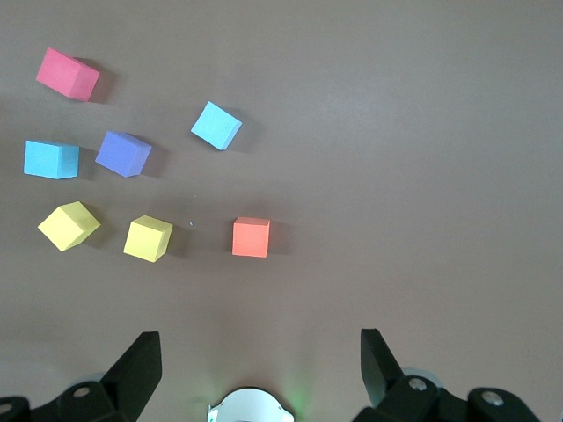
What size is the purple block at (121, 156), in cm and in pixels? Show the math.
Actual span: about 6.8 cm
Edge pixels: (115, 171), (131, 136)
Span in the image = sqrt((131 - 115)^2 + (171 - 136)^2) = 38 px
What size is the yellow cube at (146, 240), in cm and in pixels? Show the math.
Actual span: about 7.9 cm
Edge pixels: (141, 257), (154, 218)
Span in the image = sqrt((154 - 141)^2 + (257 - 218)^2) = 41 px
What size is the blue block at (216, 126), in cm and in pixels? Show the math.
Actual span: about 6.6 cm
Edge pixels: (200, 116), (233, 137)
Span in the image = sqrt((233 - 200)^2 + (137 - 116)^2) = 39 px
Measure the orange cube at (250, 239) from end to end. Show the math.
Actual span: about 7.0 cm
Edge pixels: (249, 255), (252, 218)
Span in the image = sqrt((252 - 249)^2 + (255 - 218)^2) = 37 px
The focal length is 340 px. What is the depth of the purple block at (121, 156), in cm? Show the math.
Depth = focal length * actual span / span in the image = 340 * 6.8 / 38 = 60.8 cm
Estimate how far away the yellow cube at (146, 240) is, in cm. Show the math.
Depth = focal length * actual span / span in the image = 340 * 7.9 / 41 = 65.5 cm
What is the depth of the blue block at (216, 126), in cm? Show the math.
Depth = focal length * actual span / span in the image = 340 * 6.6 / 39 = 57.5 cm
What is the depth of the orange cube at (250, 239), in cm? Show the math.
Depth = focal length * actual span / span in the image = 340 * 7.0 / 37 = 64.3 cm
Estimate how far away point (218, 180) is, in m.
0.656
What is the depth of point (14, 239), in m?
0.686
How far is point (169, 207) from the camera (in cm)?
66.9
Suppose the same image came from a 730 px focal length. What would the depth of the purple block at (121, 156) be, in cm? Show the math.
Depth = focal length * actual span / span in the image = 730 * 6.8 / 38 = 130.6 cm
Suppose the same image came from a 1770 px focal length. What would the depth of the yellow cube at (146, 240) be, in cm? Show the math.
Depth = focal length * actual span / span in the image = 1770 * 7.9 / 41 = 341.0 cm
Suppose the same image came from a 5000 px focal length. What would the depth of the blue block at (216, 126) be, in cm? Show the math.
Depth = focal length * actual span / span in the image = 5000 * 6.6 / 39 = 846.2 cm
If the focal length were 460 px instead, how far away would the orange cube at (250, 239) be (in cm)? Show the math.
Depth = focal length * actual span / span in the image = 460 * 7.0 / 37 = 87.0 cm
